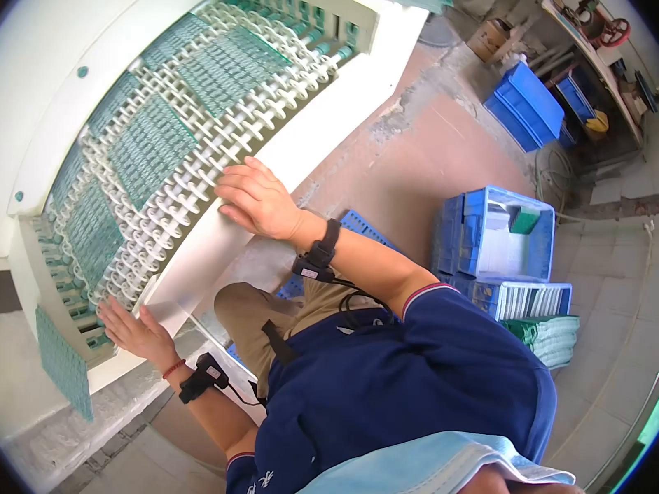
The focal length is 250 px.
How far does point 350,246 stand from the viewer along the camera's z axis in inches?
14.69

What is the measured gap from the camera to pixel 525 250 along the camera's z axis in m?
0.98

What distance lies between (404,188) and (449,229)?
368mm

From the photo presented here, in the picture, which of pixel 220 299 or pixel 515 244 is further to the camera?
pixel 515 244

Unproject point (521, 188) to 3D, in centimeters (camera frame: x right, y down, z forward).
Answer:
(127.1, -37.0, 128.6)

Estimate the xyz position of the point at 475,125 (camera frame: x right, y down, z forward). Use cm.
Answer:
(91.8, -74.3, 125.2)

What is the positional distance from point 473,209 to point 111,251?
1.09 metres

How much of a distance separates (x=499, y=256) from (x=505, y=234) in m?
0.11

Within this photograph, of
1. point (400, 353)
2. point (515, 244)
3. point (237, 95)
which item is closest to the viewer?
point (400, 353)

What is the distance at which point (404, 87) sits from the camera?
4.083 ft

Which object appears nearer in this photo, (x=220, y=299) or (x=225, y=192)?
(x=225, y=192)

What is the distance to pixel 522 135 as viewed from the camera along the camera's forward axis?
1.13 metres

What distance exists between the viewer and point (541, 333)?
1.860ft

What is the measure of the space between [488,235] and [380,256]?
760 mm

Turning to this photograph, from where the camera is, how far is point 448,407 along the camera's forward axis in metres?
0.15

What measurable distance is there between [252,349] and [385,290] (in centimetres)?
36.6

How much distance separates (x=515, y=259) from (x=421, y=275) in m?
0.93

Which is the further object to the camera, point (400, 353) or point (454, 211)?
point (454, 211)

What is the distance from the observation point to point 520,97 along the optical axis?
37.03 inches

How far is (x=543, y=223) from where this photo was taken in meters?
0.87

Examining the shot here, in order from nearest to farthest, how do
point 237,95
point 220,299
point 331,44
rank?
point 237,95
point 331,44
point 220,299

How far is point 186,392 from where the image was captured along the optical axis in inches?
12.93

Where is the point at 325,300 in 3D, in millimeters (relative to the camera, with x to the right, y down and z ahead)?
(-8, 107, 500)
